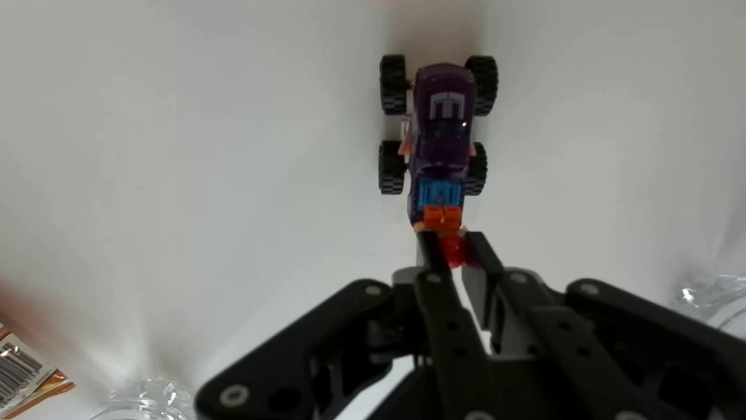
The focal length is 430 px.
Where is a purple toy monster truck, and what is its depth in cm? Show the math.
Location: (454, 95)
Opposite edges: (436, 205), (439, 63)
Size in the image = √((439 - 436)² + (205 - 63)²) = 142 px
True size ≈ 5.8 cm
Distance = focal length × true size / size in the image = 430 × 5.8 / 142 = 17.6 cm
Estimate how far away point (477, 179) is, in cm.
20.3
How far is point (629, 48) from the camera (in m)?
0.213
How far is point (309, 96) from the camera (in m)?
0.216
